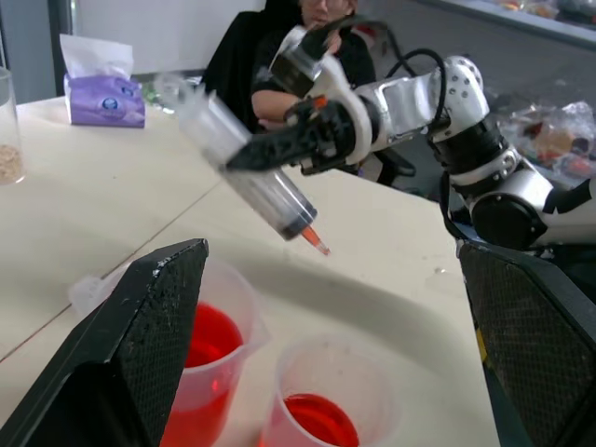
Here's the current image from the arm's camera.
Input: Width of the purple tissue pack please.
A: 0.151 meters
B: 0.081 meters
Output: B
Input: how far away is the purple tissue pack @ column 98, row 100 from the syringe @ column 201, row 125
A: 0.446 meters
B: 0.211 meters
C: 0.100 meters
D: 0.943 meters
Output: A
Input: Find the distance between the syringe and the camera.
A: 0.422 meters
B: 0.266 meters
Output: B
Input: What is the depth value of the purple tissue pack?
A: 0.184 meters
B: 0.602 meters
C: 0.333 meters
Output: B
